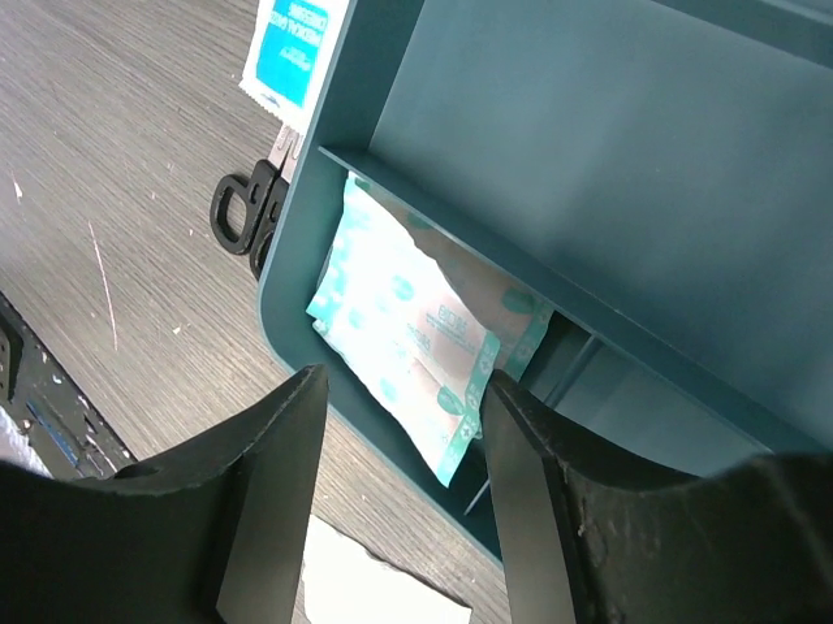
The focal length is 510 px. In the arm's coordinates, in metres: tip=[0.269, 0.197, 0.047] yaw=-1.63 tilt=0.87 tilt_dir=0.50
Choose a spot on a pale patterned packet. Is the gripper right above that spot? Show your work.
Pale patterned packet: at (402, 330)
Going straight down, the gripper lands at: (426, 368)
Error right in the picture ≈ -0.012 m
Error up in the picture ≈ 0.009 m
Picture right, in the arm's axes = (cos(yaw), sin(yaw)) = (cos(-1.63), sin(-1.63)) = (-0.059, -0.998)
Picture up, in the arm's axes = (-sin(yaw), cos(yaw)) = (0.998, -0.059)
Move = error right × picture right + error up × picture up = -0.012 × (-0.059, -0.998) + 0.009 × (0.998, -0.059) = (0.010, 0.011) m
Goal = tip + move = (0.269, 0.197) + (0.010, 0.011) = (0.279, 0.208) m
Length of the move = √(0.010² + 0.011²) = 0.015 m
Lined up (within 0.02 m)? 0.015 < 0.02, so yes
